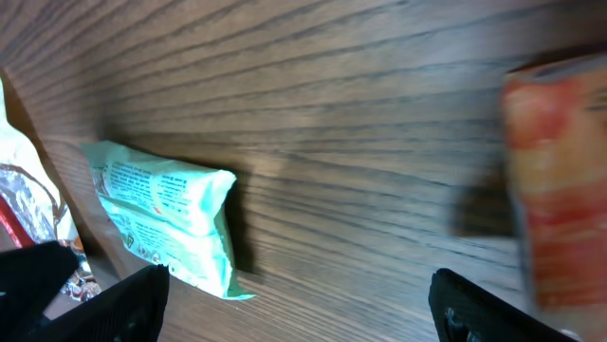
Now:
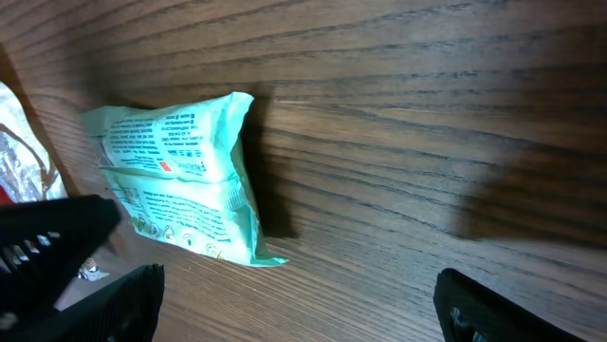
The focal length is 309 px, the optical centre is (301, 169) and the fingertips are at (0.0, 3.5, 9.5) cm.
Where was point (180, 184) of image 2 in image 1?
[169, 227]
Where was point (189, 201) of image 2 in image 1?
[175, 240]
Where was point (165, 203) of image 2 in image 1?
[154, 236]
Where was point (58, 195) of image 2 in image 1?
[67, 227]
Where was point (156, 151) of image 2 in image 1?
[150, 198]
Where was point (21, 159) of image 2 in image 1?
[36, 196]
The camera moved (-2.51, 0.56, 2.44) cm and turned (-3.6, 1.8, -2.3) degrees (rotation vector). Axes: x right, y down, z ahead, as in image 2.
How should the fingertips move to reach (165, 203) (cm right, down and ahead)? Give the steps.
Same point in image 1: (154, 236)
Lens distortion: small
Without the rotation = (154, 236) rotated by (3.6, -1.8, 2.3) degrees = (141, 211)
Parallax in x = 141 - 165 = -24 px
Pixels from centre = 141 - 301 = -160 px
Depth = (focal length × move right - pixels from centre × move ahead) / parallax = (309 × (-2.51) - (-160) × 2.44) / (-24) = (-775.59 - (-390.4)) / (-24) = -385.19 / (-24) = 16.0 cm
Right of the camera = (x - centre x) × depth / focal length = (165 - 301) × 16.0 / 309 = -7.0 cm
Down from the camera = (y - centre y) × depth / focal length = (203 - 169) × 16.0 / 309 = 1.8 cm
From the fingertips = (right, down, depth) - fingertips = (-7.0, 1.8, 16.0) - (0.0, 3.5, 9.5) = (-7.0, -1.7, 6.5) cm
Is that point where the fingertips would close? no
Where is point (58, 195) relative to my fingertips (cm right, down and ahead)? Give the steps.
Same point in image 1: (67, 227)
Lens distortion: small
Without the rotation = (67, 227) rotated by (3.6, -1.8, 2.3) degrees = (52, 199)
Parallax in x = 52 - 58 = -6 px, too small to triangulate
Estimated depth ≈ 24.8 cm
Right of the camera ≈ -19.8 cm
Down from the camera ≈ 2.1 cm
From the fingertips = (right, down, depth) - fingertips = (-19.8, 2.1, 24.8) - (0.0, 3.5, 9.5) = (-19.8, -1.4, 15.3) cm
Is that point where the fingertips would close? no
